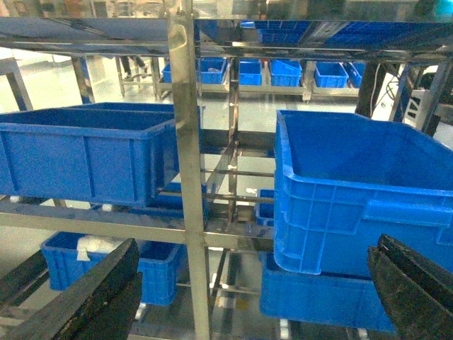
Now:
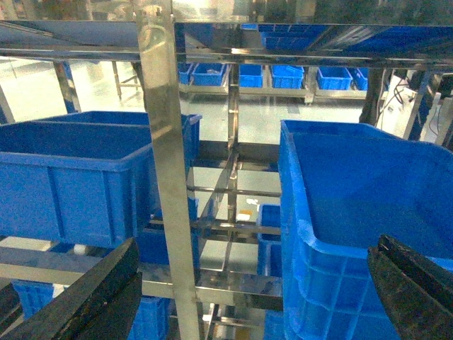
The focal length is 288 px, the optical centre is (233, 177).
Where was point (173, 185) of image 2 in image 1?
[188, 144]
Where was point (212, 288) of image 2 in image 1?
[218, 233]
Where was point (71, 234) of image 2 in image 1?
[101, 194]
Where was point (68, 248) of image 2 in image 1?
[97, 207]
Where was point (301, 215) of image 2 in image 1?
[285, 162]
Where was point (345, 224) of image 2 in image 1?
hidden
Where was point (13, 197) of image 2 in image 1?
[53, 163]
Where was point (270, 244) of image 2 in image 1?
[267, 220]
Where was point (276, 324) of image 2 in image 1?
[271, 281]
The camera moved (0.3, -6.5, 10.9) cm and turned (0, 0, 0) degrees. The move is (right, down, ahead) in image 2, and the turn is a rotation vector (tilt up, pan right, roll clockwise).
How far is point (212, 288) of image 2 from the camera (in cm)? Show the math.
Match in image 1: (218, 233)
Lens distortion: small
Corrected for the turn = (218, 233) rotated by (0, 0, 0) degrees = (218, 233)
Disparity in y = 233 - 288 = -55 px
Pixels from centre = 233 - 177 = 56 px
Depth = (focal length * move down - pixels from centre * move ahead) / disparity = (288 * (-6.5) - 56 * 10.9) / (-55) = (-1872 - 610.4) / (-55) = -2482.4 / (-55) = 45.1 cm
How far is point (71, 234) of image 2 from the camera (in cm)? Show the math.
Match in image 1: (101, 194)
Lens distortion: small
Corrected for the turn = (101, 194) rotated by (0, 0, 0) degrees = (101, 194)
Disparity in y = 194 - 234 = -40 px
Pixels from centre = 194 - 177 = 17 px
Depth = (focal length * move down - pixels from centre * move ahead) / disparity = (288 * (-6.5) - 17 * 10.9) / (-40) = (-1872 - 185.3) / (-40) = -2057.3 / (-40) = 51.4 cm
